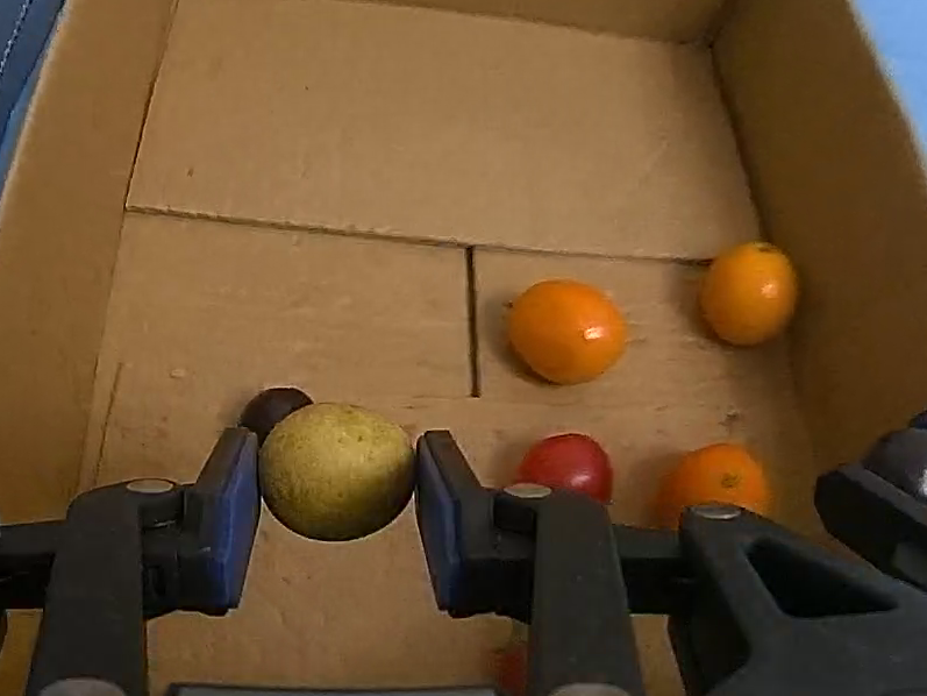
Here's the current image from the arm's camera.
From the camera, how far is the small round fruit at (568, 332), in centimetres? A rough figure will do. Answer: About 29 cm.
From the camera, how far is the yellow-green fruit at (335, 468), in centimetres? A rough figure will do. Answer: About 13 cm.
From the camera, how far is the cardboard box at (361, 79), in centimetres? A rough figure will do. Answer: About 37 cm.
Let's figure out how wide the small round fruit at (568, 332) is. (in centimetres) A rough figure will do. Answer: About 4 cm.
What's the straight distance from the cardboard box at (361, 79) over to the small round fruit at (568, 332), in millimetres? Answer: About 149 mm.
